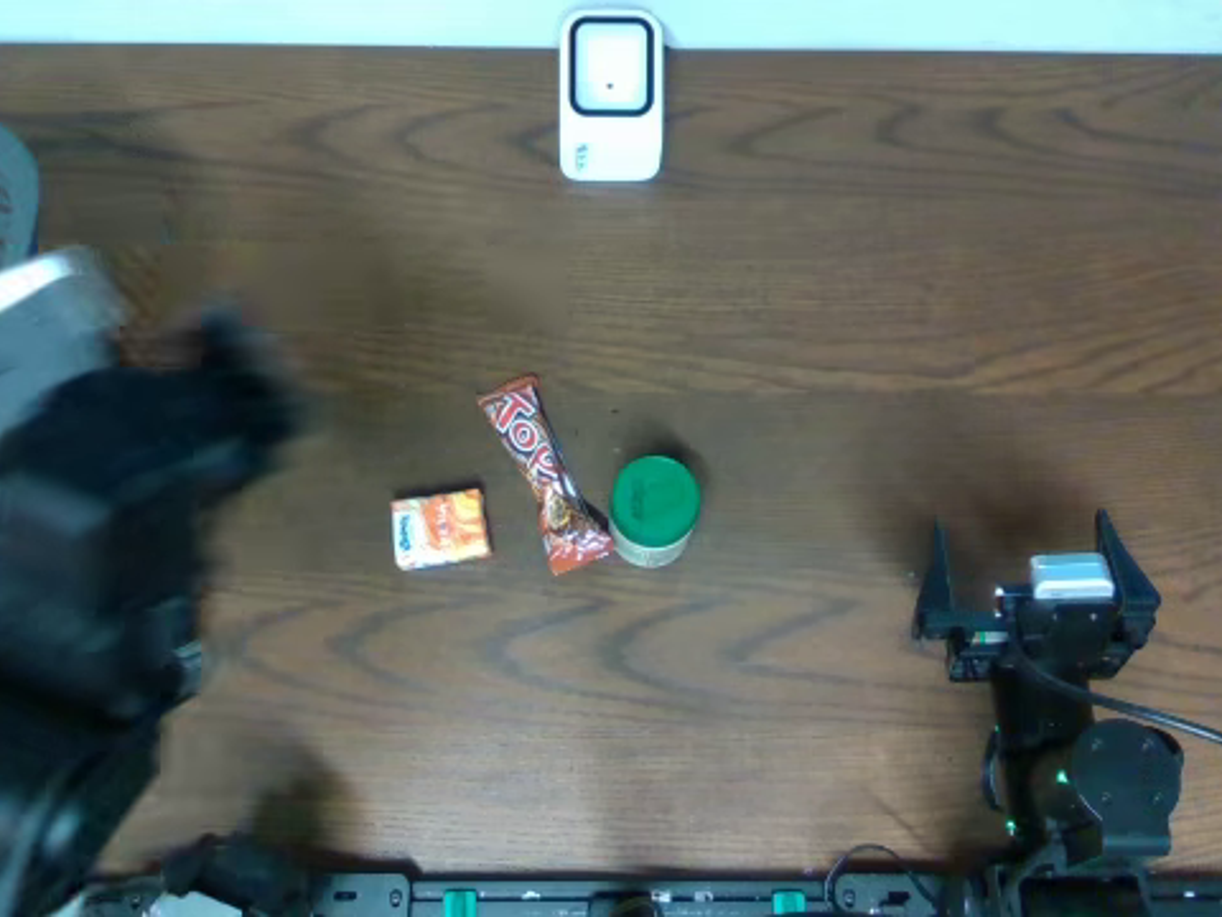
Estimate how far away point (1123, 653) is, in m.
0.688
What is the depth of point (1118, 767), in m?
0.594
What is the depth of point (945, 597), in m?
0.714
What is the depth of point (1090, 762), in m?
0.595
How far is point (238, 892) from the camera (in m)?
0.676
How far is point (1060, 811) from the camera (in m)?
0.620
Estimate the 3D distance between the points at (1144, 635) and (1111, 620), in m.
0.021
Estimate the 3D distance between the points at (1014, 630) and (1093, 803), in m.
0.130
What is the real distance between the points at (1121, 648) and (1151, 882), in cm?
12.9
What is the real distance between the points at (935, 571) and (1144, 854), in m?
0.205
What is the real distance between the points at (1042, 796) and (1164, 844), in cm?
6.8
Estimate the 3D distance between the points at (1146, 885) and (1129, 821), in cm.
9.2
